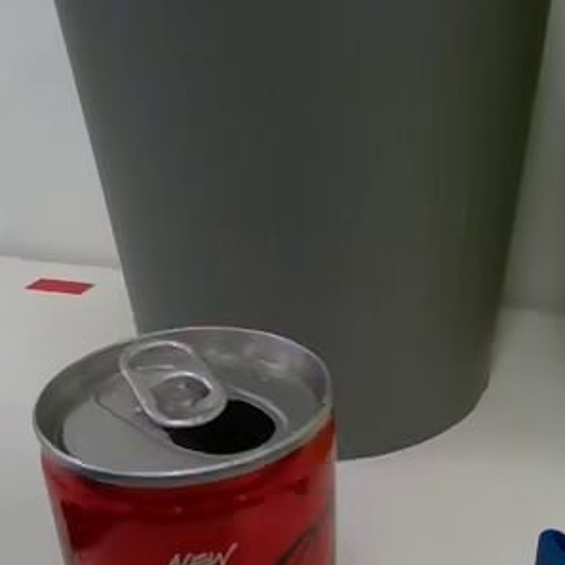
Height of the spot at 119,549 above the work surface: 9cm.
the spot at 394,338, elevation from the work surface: 5cm.
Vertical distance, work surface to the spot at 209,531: 9cm.
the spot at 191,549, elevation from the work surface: 9cm.
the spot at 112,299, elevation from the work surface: 0cm.
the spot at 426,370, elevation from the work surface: 3cm.
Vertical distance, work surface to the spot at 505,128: 12cm.
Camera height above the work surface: 17cm.
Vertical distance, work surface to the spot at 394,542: 0cm.
